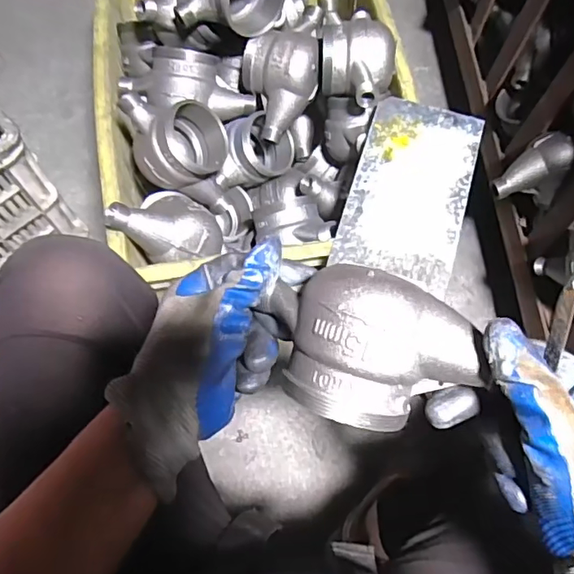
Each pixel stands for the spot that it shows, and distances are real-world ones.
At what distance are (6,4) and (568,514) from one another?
4.068 ft

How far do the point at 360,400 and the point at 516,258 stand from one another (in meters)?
0.532

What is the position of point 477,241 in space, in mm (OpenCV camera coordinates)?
(320, -77, 881)

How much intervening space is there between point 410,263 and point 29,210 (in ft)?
1.764

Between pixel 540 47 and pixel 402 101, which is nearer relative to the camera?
pixel 402 101

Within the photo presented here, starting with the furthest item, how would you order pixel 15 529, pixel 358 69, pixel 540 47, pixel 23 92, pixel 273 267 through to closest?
pixel 23 92 → pixel 540 47 → pixel 358 69 → pixel 273 267 → pixel 15 529

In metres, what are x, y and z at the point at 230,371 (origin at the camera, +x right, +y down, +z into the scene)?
(-0.032, 0.048, 0.296)

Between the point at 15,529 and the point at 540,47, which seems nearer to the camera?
the point at 15,529

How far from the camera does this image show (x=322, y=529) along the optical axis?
71.3 cm

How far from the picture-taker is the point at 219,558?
1.204ft

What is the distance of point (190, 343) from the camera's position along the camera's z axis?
283 mm

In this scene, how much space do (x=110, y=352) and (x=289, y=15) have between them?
0.483m

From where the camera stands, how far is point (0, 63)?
3.316 feet

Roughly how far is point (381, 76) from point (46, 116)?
646 millimetres

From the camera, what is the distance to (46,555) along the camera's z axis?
0.786ft

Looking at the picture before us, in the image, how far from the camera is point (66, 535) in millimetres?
246

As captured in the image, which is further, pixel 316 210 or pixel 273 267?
pixel 316 210

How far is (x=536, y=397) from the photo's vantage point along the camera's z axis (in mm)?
251

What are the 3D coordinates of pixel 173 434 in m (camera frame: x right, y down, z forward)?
(-0.060, 0.078, 0.277)

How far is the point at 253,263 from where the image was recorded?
31.2 centimetres

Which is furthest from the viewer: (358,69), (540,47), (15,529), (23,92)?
(23,92)

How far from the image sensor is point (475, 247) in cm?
87.6

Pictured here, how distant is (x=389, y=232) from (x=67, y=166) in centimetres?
64.0
